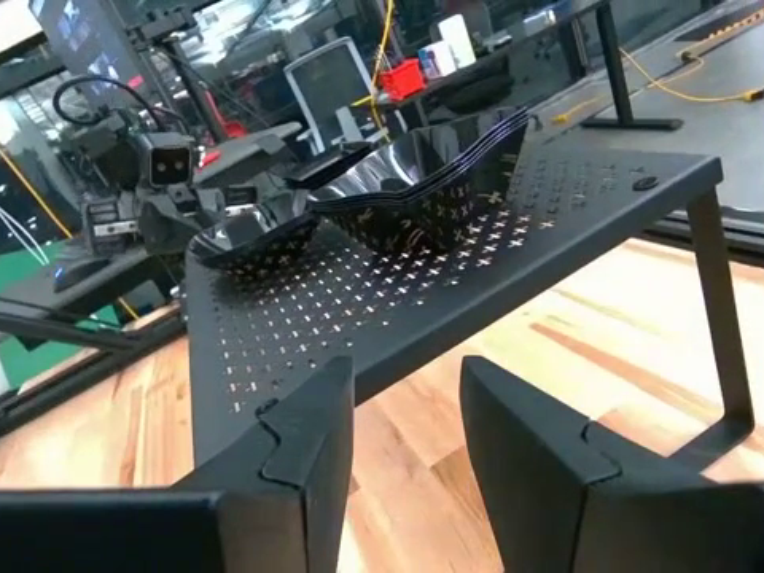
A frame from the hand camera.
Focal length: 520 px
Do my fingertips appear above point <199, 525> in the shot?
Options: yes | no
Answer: yes
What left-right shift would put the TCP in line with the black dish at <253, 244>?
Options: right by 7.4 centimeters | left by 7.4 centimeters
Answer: left by 7.4 centimeters
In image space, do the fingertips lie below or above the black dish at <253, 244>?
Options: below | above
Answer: below
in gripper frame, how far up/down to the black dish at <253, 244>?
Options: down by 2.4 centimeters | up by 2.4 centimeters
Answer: down by 2.4 centimeters
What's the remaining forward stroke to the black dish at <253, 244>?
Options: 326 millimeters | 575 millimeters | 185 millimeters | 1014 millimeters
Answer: 185 millimeters
